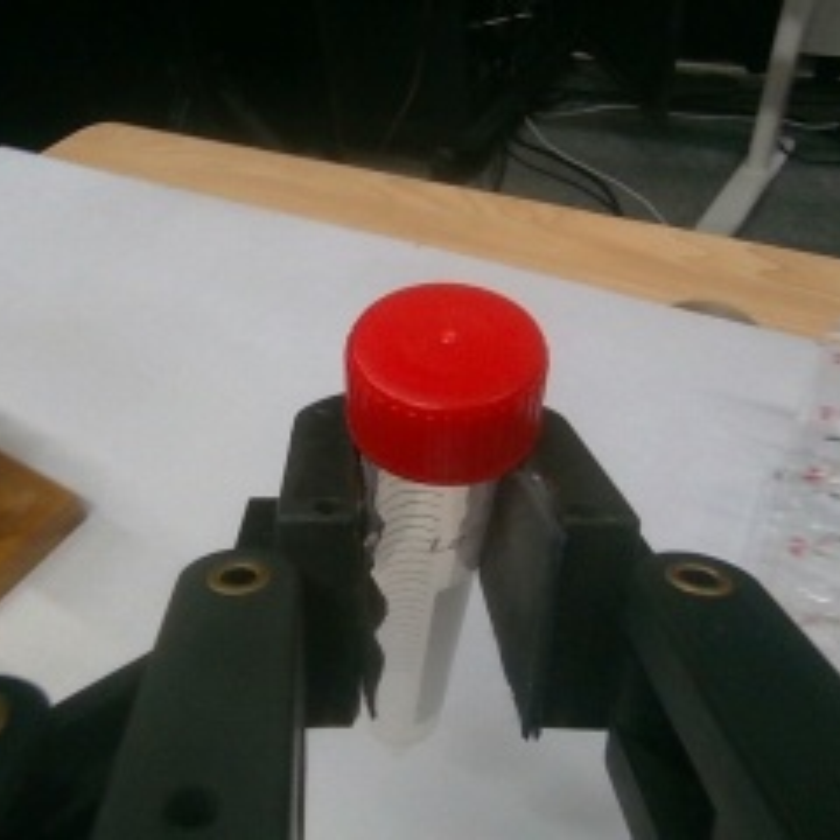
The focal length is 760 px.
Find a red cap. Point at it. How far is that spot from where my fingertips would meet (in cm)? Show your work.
Where the fingertips would meet: pixel (408, 463), depth ≈ 11.2 cm
Red cap: pixel (446, 348), depth ≈ 7.0 cm
Ahead = object depth − fingertip depth = 7.0 − 11.2 = -4.2 cm
Right of the fingertips ≈ 0.0 cm
Down from the fingertips ≈ -1.3 cm
Total distance = √(ahead² + right² + down²) = √((-4.2)² + 0.0² + (-1.3)²) = 4.4 cm
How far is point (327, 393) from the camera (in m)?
0.346
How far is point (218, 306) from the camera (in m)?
0.409
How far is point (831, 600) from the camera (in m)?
0.171
